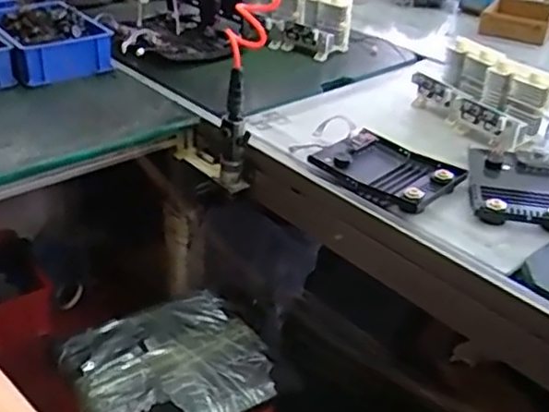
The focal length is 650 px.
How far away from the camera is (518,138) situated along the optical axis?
1.151 meters

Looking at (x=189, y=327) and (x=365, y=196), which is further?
(x=189, y=327)

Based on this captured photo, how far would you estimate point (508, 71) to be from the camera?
3.913ft

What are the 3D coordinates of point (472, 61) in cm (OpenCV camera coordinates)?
(37.8, -27.5, 125.2)

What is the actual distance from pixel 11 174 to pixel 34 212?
0.738 m

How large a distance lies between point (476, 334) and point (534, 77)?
49.6 cm

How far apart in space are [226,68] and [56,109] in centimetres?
33.8

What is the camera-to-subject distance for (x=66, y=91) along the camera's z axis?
51.62 inches

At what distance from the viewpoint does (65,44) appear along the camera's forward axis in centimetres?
130.9

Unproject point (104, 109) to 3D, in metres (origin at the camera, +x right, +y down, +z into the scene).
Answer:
(-0.331, -0.188, 1.265)

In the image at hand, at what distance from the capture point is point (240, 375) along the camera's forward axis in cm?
100.3

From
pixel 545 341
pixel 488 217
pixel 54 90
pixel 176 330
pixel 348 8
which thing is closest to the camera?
pixel 545 341

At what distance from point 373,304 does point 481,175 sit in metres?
0.644

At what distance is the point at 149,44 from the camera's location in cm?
143.3

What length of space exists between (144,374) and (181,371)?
56 millimetres

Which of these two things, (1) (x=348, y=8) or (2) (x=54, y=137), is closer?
(2) (x=54, y=137)

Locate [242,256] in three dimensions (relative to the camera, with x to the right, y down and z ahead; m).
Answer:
(-0.088, 0.136, 1.769)

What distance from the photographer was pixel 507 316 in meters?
0.841

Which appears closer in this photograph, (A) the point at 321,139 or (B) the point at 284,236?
(A) the point at 321,139

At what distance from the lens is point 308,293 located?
5.667ft

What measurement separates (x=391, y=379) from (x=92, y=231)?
0.877 m

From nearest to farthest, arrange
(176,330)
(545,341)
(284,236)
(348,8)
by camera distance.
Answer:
(545,341) → (176,330) → (348,8) → (284,236)

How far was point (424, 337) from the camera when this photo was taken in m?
1.576
